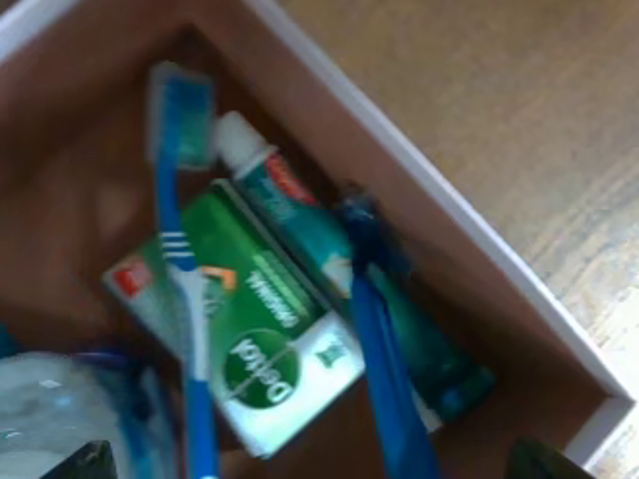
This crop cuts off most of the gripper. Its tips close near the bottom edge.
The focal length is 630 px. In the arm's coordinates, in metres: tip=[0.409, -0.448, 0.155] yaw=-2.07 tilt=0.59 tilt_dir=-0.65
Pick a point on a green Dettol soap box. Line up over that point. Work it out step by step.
Green Dettol soap box: pixel (285, 351)
Going straight down, the gripper lands at: (282, 393)
Gap right in the image ≈ 0.000 m
Gap up in the image ≈ 0.014 m
Image right, in the arm's axes = (cos(yaw), sin(yaw)) = (cos(-2.07), sin(-2.07)) = (-0.479, -0.878)
Image up, in the arm's axes = (-sin(yaw), cos(yaw)) = (0.878, -0.479)
Move = gap right × image right + gap up × image up = 0.000 × (-0.479, -0.878) + 0.014 × (0.878, -0.479) = (0.012, -0.007) m
New position = tip + move = (0.409, -0.448) + (0.012, -0.007) = (0.421, -0.455) m
Distance to move = √(0.012² + (-0.007)²) = 0.014 m
Lined up before the move (within 0.02 m)? 0.014 < 0.02, so yes
